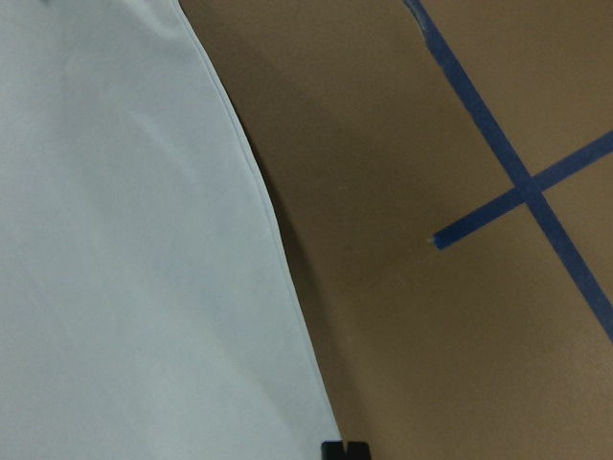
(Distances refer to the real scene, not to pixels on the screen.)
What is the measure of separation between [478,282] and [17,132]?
31.7 centimetres

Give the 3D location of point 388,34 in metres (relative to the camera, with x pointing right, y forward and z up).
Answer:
(0.048, 0.262, 0.114)

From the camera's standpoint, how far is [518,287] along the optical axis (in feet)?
0.816

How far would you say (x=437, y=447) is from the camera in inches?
10.28

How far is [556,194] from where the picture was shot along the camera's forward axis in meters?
0.243

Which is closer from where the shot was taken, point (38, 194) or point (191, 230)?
point (191, 230)

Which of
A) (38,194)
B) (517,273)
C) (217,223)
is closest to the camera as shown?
(517,273)

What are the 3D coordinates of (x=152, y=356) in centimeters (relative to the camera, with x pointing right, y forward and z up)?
(-9.8, 27.9, -8.0)

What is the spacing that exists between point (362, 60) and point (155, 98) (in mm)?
132

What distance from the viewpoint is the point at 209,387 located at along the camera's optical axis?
0.869 ft

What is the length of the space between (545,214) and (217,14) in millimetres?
231

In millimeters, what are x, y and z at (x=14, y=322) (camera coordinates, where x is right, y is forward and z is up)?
(-199, 301, -64)

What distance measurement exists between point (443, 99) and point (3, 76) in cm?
29.9

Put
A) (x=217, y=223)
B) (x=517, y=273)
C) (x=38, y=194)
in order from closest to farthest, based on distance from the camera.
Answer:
(x=517, y=273) → (x=217, y=223) → (x=38, y=194)

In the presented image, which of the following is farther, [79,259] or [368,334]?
[79,259]

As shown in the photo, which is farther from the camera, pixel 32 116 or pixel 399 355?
pixel 32 116

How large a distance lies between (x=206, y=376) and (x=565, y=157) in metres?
0.240

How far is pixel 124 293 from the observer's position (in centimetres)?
28.4

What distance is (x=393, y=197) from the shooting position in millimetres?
263

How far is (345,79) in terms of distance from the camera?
267 mm

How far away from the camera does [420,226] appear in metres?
0.261

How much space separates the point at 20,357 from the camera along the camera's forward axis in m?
0.300

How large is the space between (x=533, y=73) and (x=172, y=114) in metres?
0.214
